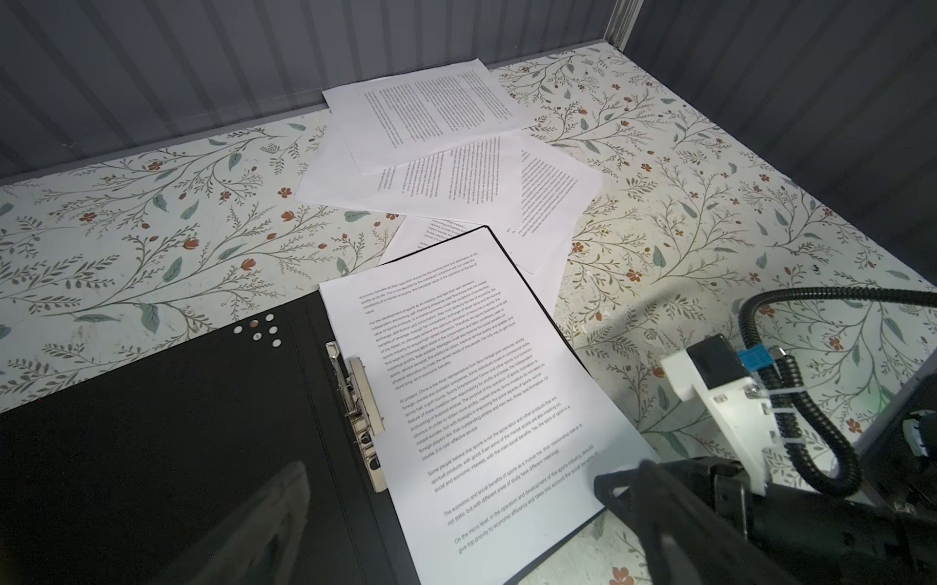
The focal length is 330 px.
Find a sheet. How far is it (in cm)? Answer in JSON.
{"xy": [502, 433], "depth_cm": 30.5}
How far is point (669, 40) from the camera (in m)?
0.677
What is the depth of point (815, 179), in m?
0.560
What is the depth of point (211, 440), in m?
0.282
